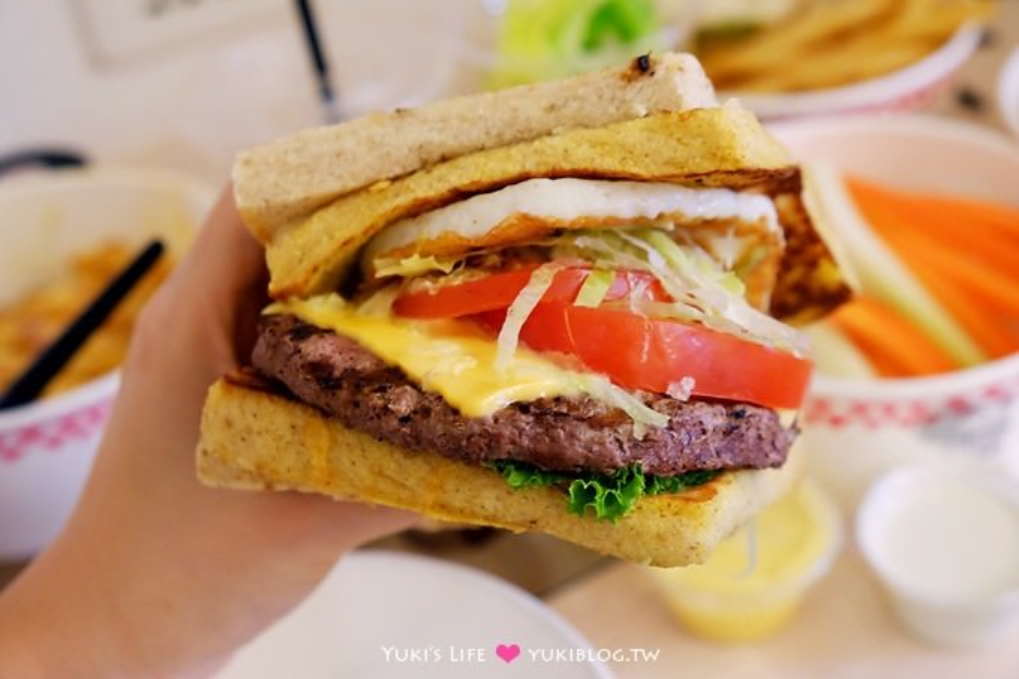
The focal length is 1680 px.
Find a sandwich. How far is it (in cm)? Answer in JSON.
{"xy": [531, 315], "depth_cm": 31.3}
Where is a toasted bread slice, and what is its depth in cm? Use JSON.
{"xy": [454, 489], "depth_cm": 31.1}
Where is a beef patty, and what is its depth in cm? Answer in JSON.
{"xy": [517, 423], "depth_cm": 29.8}
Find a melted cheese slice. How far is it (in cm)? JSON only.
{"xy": [441, 357], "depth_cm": 31.0}
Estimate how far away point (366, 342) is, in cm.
31.8
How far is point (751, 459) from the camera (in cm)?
31.6
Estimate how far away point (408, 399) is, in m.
0.30
